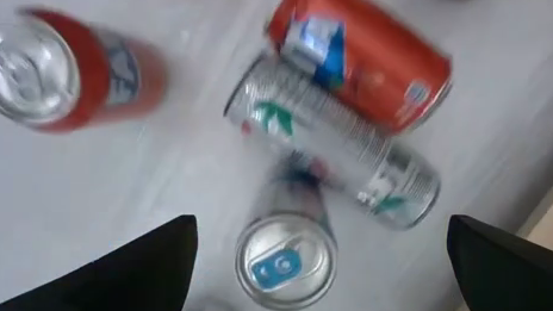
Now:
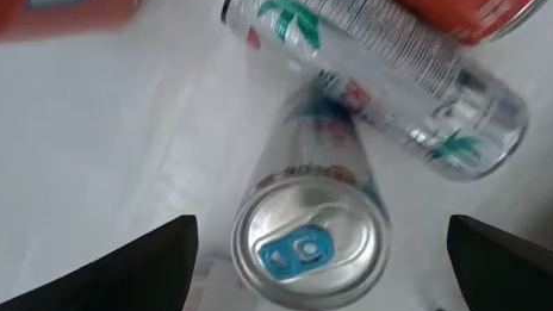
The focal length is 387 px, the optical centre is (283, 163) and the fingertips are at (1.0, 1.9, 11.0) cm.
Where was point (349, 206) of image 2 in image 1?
[311, 236]
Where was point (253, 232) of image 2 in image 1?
[248, 255]
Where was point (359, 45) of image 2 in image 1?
[319, 133]
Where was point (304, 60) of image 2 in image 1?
[281, 143]
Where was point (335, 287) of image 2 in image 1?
[303, 294]
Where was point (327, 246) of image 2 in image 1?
[297, 263]
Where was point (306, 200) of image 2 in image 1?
[283, 232]
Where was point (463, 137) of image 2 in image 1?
[394, 197]
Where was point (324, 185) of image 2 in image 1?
[295, 222]
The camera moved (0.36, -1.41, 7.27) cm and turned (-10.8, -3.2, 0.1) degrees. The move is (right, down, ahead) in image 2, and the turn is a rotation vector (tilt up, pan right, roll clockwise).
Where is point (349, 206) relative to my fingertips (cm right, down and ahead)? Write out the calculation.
In image 1: (311, 236)
Lens distortion: small
Corrected for the turn = (311, 236) rotated by (10.8, 3.2, -0.1) degrees = (332, 162)
Disparity in y = 162 − 206 = -44 px
Pixels from centre = 162 − 163 = -1 px
Depth = (focal length × move down − pixels from centre × move ahead) / disparity = (387 × (-1.41) − (-1) × 7.27) / (-44) = (-545.67 − (-7.27)) / (-44) = -538.4 / (-44) = 12.2 cm
Right of the camera = (x − centre x) × depth / focal length = (349 − 283) × 12.2 / 387 = 2.1 cm
Down from the camera = (y − centre y) × depth / focal length = (206 − 163) × 12.2 / 387 = 1.4 cm
Offset = (right, down, depth) − fingertips = (2.1, 1.4, 12.2) − (1.0, 1.9, 11.0) = (1.1, -0.5, 1.2) cm
Would the fingertips close on that exact spot? maybe
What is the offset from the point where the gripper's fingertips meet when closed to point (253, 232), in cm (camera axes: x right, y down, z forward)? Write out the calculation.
In image 1: (248, 255)
Lens distortion: small
Corrected for the turn = (248, 255) rotated by (10.8, 3.2, -0.1) degrees = (270, 180)
Disparity in y = 180 − 232 = -52 px
Pixels from centre = 180 − 163 = 17 px
Depth = (focal length × move down − pixels from centre × move ahead) / disparity = (387 × (-1.41) − 17 × 7.27) / (-52) = (-545.67 − 123.59) / (-52) = -669.26 / (-52) = 12.9 cm
Right of the camera = (x − centre x) × depth / focal length = (253 − 283) × 12.9 / 387 = -1.0 cm
Down from the camera = (y − centre y) × depth / focal length = (232 − 163) × 12.9 / 387 = 2.3 cm
Offset = (right, down, depth) − fingertips = (-1.0, 2.3, 12.9) − (1.0, 1.9, 11.0) = (-2.0, 0.4, 1.9) cm
Would the fingertips close on that exact spot? no
